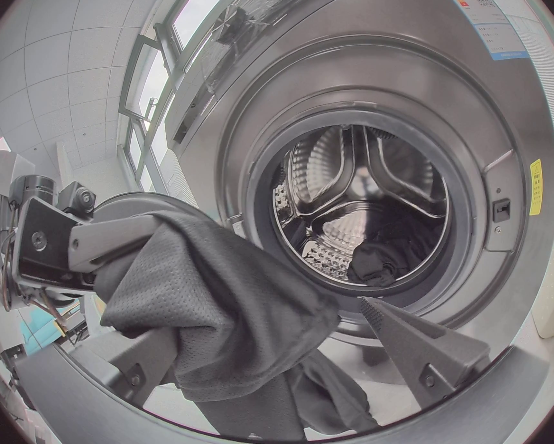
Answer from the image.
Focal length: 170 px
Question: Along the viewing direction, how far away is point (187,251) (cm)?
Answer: 7.6 cm

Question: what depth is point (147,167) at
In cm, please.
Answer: 219.5 cm

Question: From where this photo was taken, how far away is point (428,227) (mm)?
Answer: 286 mm

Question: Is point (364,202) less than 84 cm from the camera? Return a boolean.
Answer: true

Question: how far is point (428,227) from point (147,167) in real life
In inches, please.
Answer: 126.1 in

